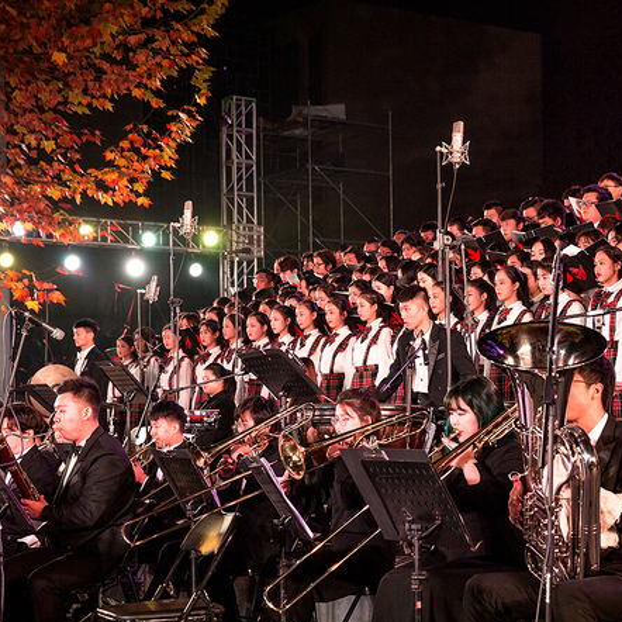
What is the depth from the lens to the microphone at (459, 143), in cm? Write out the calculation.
Edge pixels: (457, 120), (455, 170)
Actual size parallel to the image plane ≈ 30.3 cm
Size in pixels = sqrt((457 - 455)^2 + (170 - 120)^2) = 50 px
Focal length ≈ 1120 px
Depth = focal length * actual size / size in pixels = 1120 * 30.3 / 50 = 678.7 cm
